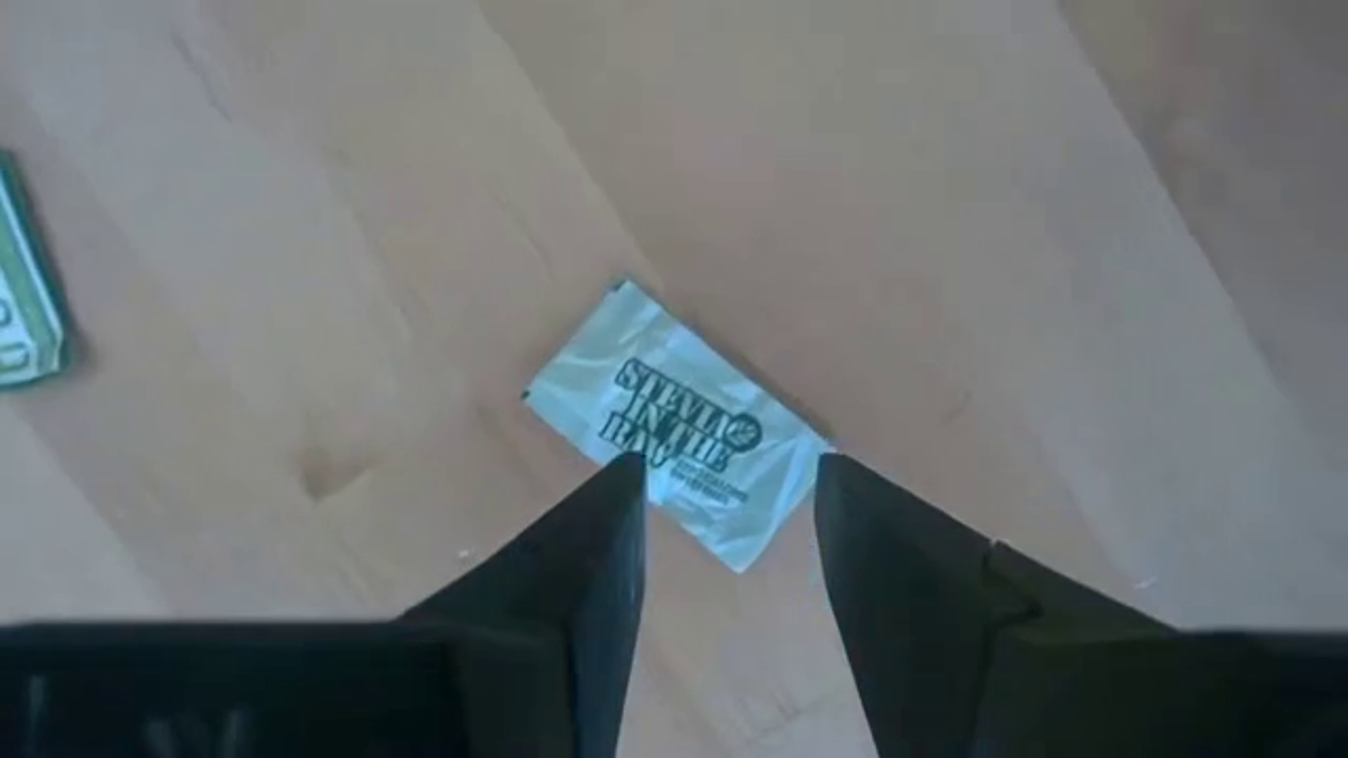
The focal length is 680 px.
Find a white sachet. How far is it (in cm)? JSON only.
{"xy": [672, 422], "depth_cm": 14.3}
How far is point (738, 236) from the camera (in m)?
0.138
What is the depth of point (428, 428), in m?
0.149
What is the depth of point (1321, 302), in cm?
13.0
